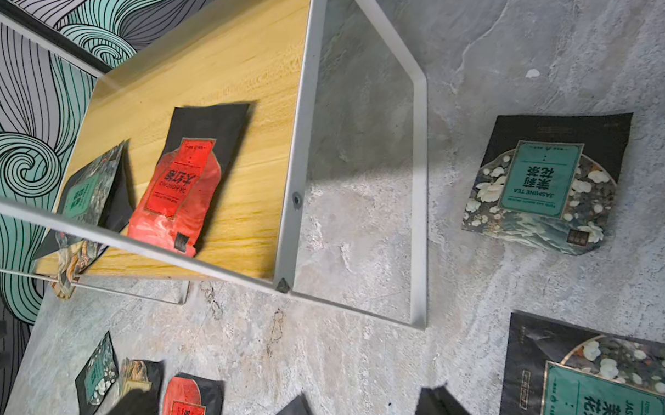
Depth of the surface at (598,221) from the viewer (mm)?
Around 240 mm
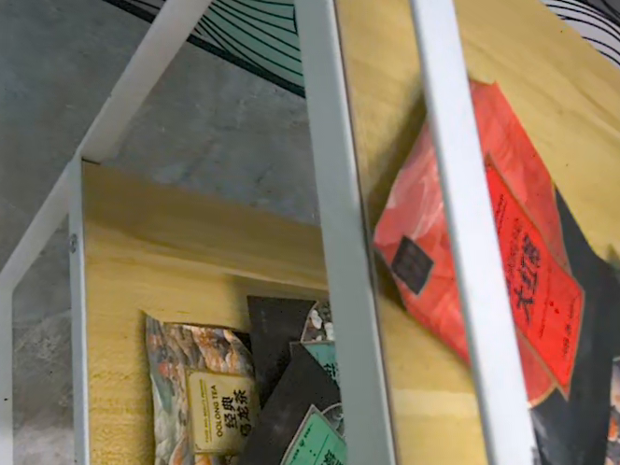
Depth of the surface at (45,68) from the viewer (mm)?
Around 501 mm
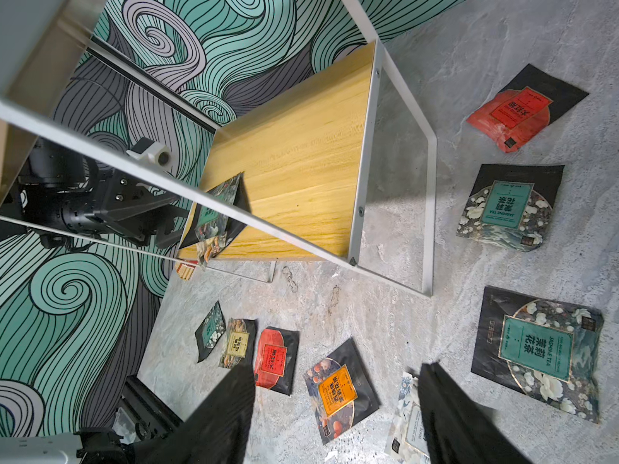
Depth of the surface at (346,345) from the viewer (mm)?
Around 339 mm
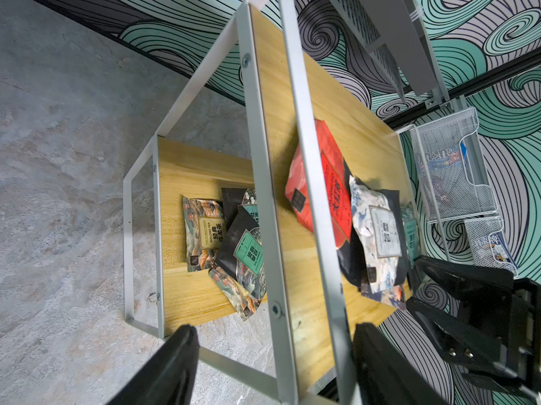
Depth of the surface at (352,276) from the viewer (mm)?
Around 149 mm
